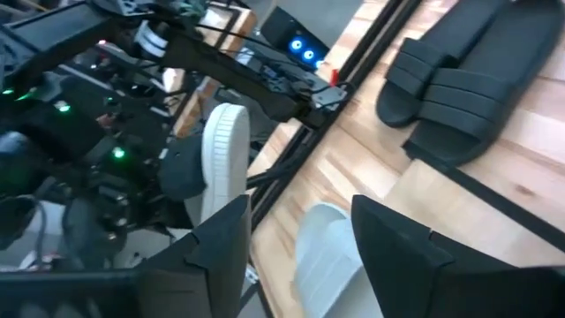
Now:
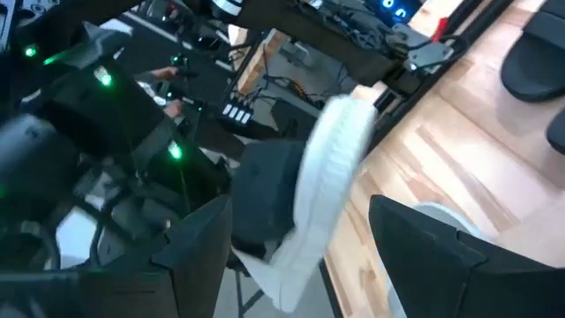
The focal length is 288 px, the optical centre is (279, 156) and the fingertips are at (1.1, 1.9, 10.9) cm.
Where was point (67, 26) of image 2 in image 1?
[35, 74]
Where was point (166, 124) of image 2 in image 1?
[109, 137]
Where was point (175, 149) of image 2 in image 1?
[117, 151]
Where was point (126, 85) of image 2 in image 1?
[79, 112]
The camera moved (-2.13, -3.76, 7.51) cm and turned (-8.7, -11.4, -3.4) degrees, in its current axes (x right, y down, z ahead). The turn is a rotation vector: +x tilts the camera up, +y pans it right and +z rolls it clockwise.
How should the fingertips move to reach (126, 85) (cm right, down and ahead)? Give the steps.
In image 1: (79, 112)
Lens distortion: small, but the shift is too small to rely on once the turn is undone
Depth by eye ≈ 16.4 cm
Right of the camera = (x - centre x) × depth / focal length = (126 - 279) × 16.4 / 288 = -8.7 cm
Down from the camera = (y - centre y) × depth / focal length = (85 - 156) × 16.4 / 288 = -4.0 cm
Offset = (right, down, depth) - fingertips = (-8.7, -4.0, 16.4) - (1.1, 1.9, 10.9) = (-9.8, -5.9, 5.5) cm
Between the fingers? no
